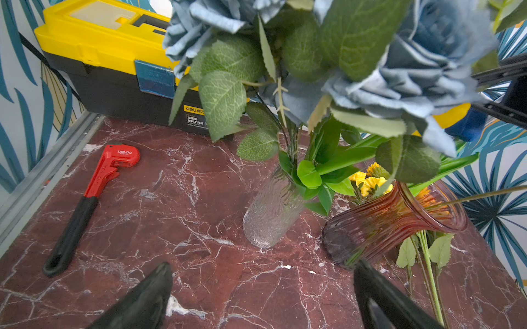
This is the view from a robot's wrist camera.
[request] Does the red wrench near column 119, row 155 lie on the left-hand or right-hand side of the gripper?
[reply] left
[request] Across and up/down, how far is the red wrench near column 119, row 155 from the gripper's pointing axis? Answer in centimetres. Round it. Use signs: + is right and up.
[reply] [-28, -6]
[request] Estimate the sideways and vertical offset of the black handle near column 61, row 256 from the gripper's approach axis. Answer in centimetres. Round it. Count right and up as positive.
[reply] [-28, -14]
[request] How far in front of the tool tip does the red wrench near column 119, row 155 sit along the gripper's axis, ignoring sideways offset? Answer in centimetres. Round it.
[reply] 26
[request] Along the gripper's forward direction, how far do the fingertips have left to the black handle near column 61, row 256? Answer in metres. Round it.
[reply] 0.11
